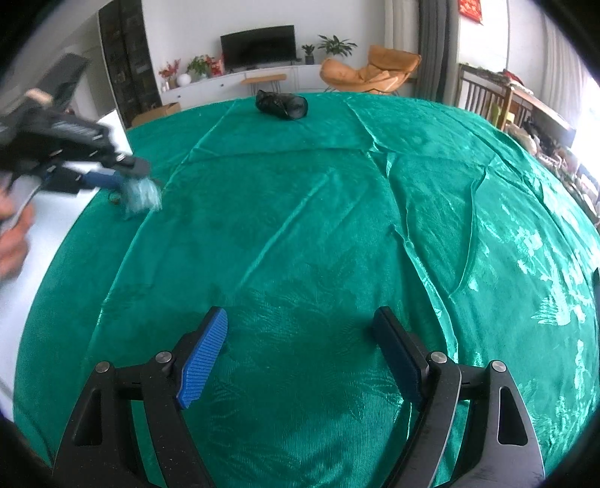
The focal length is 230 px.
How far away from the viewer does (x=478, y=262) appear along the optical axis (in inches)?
5.11

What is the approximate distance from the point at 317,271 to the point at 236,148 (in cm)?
20.7

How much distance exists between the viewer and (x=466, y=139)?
0.28 meters

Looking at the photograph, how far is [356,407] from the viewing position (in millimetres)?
85

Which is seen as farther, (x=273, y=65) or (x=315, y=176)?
(x=273, y=65)

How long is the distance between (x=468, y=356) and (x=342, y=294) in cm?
8.4

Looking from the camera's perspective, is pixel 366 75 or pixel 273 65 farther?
pixel 273 65

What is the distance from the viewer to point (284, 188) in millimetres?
195

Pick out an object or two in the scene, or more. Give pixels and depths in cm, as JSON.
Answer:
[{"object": "pouch", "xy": [140, 199], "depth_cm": 17.7}, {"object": "black bag", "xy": [281, 105], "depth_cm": 30.9}]

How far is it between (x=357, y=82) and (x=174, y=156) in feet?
5.70

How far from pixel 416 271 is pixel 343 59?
286.4 centimetres

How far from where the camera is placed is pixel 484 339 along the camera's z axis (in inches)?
3.72

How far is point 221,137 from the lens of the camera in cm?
29.6

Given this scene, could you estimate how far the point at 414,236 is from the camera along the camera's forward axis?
15.0cm

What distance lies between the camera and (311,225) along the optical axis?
0.536ft

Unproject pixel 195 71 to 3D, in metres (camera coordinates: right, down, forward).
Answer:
(-1.248, -2.179, 2.023)

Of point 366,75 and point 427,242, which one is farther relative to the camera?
point 366,75

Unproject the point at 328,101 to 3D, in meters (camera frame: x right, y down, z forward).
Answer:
(0.062, -0.288, 0.388)
